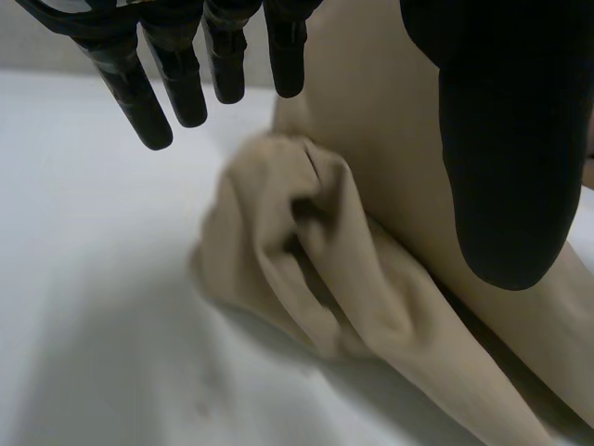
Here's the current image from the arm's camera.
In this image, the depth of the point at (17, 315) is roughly 29.4 cm.
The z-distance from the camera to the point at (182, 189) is 47.2 cm.
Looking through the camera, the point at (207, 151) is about 55.5 cm away.
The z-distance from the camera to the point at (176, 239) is 40.5 cm.
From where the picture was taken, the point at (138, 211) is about 41.9 cm away.
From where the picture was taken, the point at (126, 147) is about 50.5 cm away.
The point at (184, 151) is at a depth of 53.7 cm.
